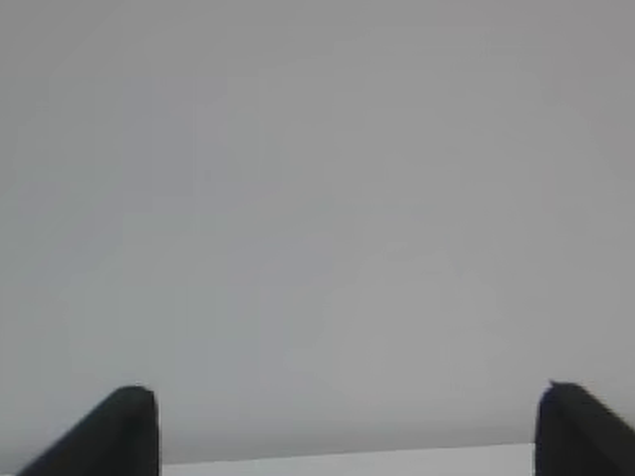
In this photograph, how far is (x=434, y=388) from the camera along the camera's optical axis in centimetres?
56.1

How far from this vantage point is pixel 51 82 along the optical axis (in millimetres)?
464

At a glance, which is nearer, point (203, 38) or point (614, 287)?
point (203, 38)

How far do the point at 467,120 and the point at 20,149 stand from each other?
26.6 centimetres

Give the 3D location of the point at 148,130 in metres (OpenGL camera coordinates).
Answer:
(-0.100, 0.064, -0.478)

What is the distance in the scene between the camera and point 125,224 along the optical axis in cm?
50.1

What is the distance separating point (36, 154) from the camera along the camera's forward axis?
0.480 metres

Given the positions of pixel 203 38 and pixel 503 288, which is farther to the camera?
pixel 503 288

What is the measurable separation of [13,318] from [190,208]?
0.449 feet

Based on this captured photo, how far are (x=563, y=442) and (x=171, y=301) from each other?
43.8cm

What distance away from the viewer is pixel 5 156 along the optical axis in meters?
0.480

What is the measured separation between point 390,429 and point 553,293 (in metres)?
0.150

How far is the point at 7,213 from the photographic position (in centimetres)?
49.4

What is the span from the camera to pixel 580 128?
1.613 feet

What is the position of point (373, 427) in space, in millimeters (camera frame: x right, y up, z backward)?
(40, -135, -571)

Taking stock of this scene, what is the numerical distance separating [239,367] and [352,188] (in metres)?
0.147

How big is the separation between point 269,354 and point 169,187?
5.25 inches

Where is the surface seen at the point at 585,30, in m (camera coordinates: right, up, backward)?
(0.156, 0.121, -0.467)

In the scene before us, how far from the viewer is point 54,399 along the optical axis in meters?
0.548

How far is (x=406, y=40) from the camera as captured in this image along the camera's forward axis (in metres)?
0.464

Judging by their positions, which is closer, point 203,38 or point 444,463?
point 203,38
